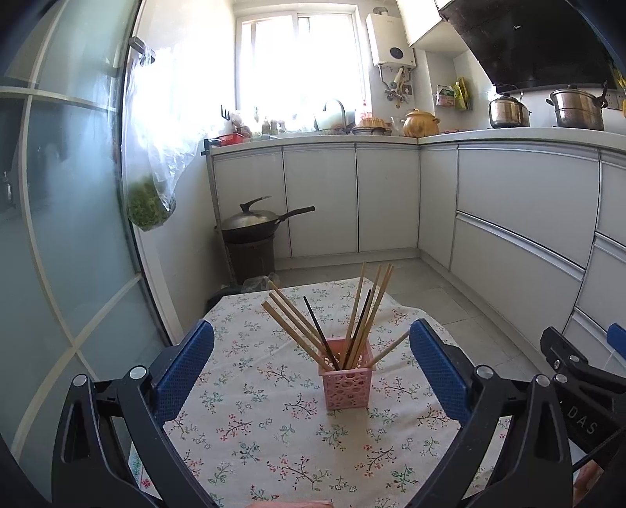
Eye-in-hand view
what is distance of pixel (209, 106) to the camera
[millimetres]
About 1087 millimetres

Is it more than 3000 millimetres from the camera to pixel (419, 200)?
No

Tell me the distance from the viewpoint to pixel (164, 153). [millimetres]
About 341 millimetres

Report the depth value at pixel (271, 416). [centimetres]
About 32.0 centimetres

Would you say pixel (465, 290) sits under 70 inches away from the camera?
Yes

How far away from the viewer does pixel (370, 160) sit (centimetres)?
About 125.6 centimetres

